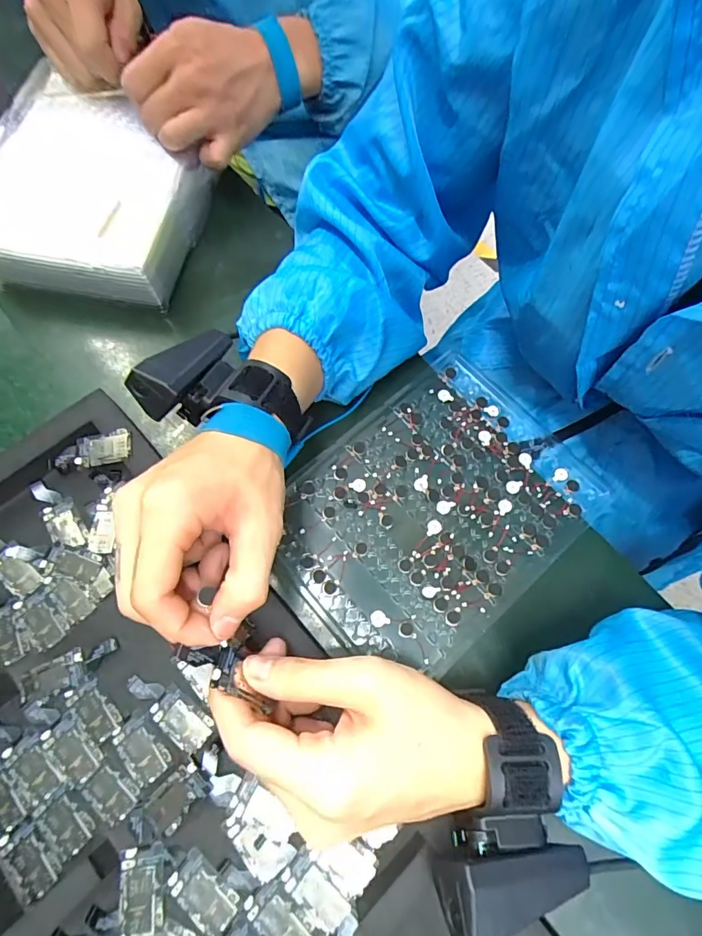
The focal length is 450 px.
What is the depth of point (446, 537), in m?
0.324
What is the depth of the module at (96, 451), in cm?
30.8
